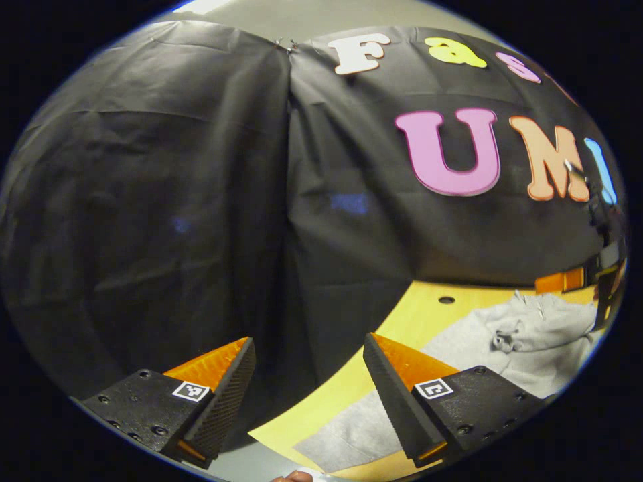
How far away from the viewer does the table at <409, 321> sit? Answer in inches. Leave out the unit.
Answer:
18.5
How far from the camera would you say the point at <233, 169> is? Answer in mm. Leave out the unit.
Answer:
482
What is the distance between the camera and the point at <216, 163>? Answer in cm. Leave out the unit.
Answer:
43.3
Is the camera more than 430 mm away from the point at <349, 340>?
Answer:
yes
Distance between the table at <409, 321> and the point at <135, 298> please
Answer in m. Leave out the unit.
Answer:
0.606
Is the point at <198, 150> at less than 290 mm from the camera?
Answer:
no
